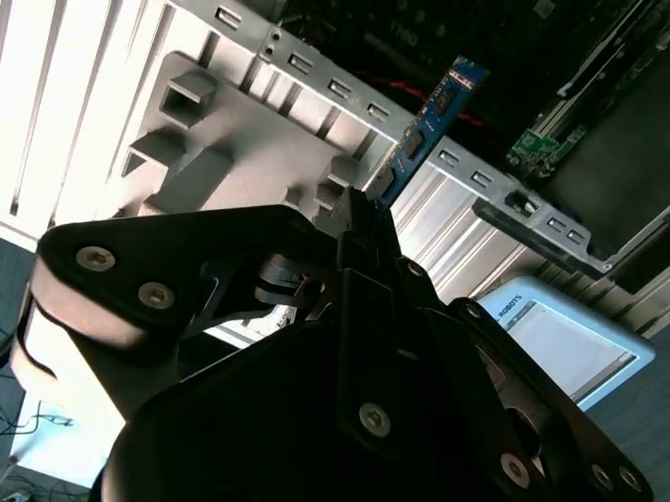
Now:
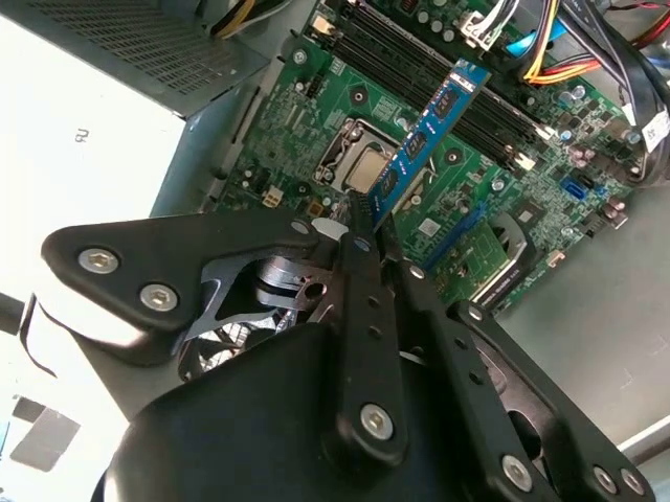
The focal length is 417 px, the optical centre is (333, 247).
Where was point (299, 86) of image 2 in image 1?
out of view
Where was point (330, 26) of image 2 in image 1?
out of view
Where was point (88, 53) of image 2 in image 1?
out of view
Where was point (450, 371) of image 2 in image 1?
on the gripper
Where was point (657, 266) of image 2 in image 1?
out of view
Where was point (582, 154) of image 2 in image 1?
out of view
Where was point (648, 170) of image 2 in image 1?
out of view
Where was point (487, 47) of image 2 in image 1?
out of view
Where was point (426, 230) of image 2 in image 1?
[541, 10]
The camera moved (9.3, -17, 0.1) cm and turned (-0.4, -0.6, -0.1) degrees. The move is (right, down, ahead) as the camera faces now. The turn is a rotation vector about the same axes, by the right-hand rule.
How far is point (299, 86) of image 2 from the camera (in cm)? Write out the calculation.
In image 1: out of view, so can't triangulate
Depth: about 25.7 cm
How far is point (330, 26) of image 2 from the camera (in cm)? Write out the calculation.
In image 1: out of view, so can't triangulate
Depth: about 23.1 cm
